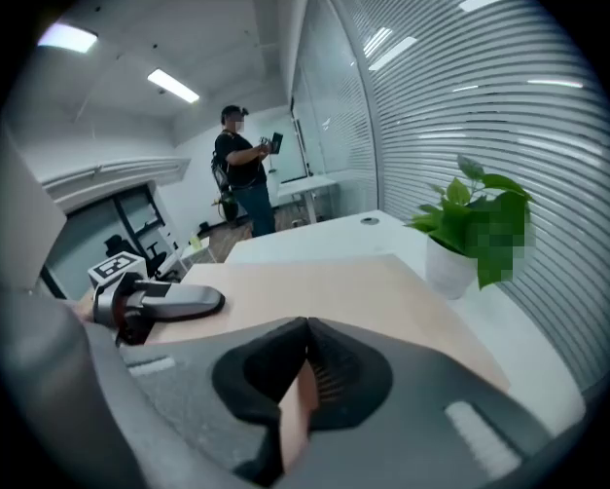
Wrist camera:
Please give distance of the surface at <361, 172> from the surface at <221, 246>. [m] Number only.
Answer:
2.8
Please give distance of the surface at <301, 177> from the surface at <306, 144>. [m] Number only.
Answer:
0.6
Please give distance of the surface at <340, 231> from the surface at <183, 238>. [m] Number only.
Answer:
4.3
Which is nearer in depth, the surface at <233, 231> or the surface at <301, 177>?
Answer:
surface at <301, 177>
If I'm looking through this camera, how far away is the surface at <361, 172>? [m] Number only.
Answer:
0.9
The surface at <183, 238>: more than 7 m from the lens or not? Answer yes or no.
Answer:
no
Guess how far the surface at <221, 246> is from the lens. [m] Number only.
Answer:
2.7
Need depth of the surface at <306, 144> from the camera. [m] Number only.
Answer:
2.3
